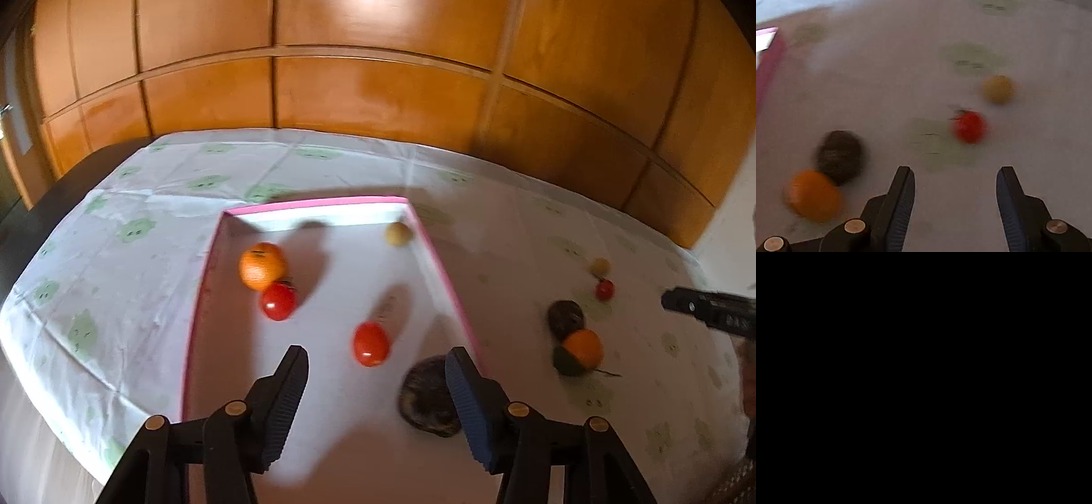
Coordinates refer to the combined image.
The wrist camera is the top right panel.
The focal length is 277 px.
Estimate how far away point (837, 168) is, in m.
0.193
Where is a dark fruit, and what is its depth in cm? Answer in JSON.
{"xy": [840, 156], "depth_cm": 19.7}
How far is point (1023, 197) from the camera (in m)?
0.094
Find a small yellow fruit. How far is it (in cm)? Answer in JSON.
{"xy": [998, 89], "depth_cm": 22.9}
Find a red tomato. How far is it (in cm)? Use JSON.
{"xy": [970, 127], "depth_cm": 21.1}
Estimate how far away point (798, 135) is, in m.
0.234
